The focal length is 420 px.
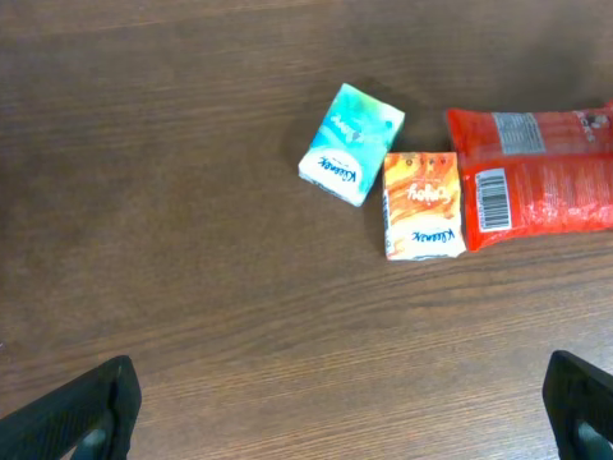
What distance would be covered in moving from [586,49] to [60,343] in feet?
1.583

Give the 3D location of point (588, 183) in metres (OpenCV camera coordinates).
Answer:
(0.202, -0.034, 0.279)

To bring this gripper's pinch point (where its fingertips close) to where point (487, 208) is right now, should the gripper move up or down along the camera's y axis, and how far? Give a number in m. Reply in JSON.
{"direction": "up", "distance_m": 0.049}

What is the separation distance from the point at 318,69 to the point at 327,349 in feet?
0.729

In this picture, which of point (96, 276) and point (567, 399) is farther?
point (96, 276)

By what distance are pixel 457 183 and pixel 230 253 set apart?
0.563 feet

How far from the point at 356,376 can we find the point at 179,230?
16.5cm

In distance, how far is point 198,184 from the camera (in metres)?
0.321

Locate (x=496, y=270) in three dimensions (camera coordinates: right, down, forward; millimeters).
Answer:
(144, 31, 303)

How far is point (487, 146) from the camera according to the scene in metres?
0.288

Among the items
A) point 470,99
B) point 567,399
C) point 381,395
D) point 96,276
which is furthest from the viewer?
point 470,99

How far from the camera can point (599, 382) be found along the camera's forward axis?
72 millimetres

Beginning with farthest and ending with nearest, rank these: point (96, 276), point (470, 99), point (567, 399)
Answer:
point (470, 99), point (96, 276), point (567, 399)

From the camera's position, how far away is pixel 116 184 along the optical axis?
1.056ft

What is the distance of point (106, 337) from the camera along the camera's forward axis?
297 millimetres

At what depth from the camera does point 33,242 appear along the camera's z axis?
313 mm

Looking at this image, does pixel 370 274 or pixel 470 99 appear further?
pixel 470 99

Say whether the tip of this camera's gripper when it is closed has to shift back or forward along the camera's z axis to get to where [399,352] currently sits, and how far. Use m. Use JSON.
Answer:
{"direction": "forward", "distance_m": 0.196}

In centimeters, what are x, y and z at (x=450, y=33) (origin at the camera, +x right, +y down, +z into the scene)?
(12.5, -17.1, 34.9)

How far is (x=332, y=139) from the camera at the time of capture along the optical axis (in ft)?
0.968

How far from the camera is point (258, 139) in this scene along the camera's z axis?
0.329 m

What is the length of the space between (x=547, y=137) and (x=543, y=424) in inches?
8.13

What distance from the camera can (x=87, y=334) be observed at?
297 mm

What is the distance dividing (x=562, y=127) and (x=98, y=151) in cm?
34.8

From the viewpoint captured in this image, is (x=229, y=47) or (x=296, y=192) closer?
(x=296, y=192)

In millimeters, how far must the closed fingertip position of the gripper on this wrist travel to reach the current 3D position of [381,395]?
211

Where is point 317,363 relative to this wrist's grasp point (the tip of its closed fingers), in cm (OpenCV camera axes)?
(0.0, 5.9, 19.5)
